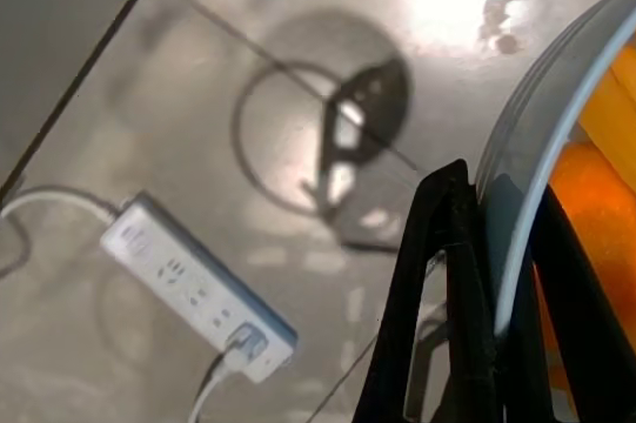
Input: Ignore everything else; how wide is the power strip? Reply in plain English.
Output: The physical width of the power strip comes out to 2.4 in.
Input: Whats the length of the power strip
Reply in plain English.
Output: The maximum extent of the power strip is roughly 8.2 in.
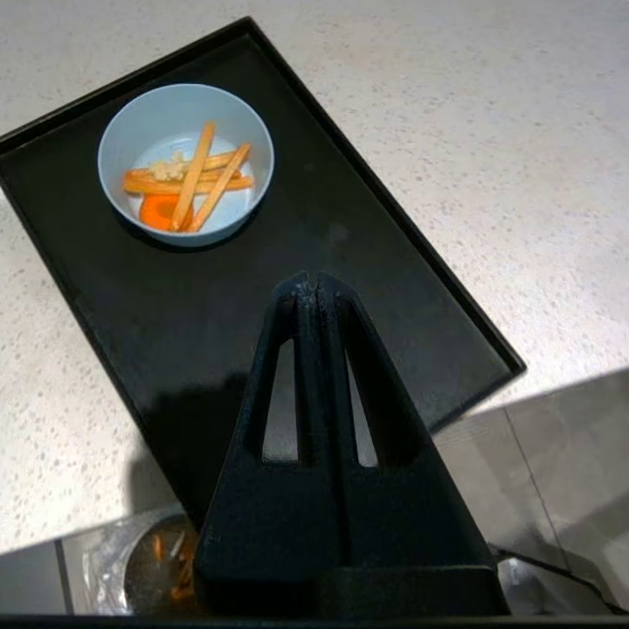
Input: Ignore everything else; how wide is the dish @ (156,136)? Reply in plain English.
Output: The physical width of the dish @ (156,136) comes out to 4.7 in.
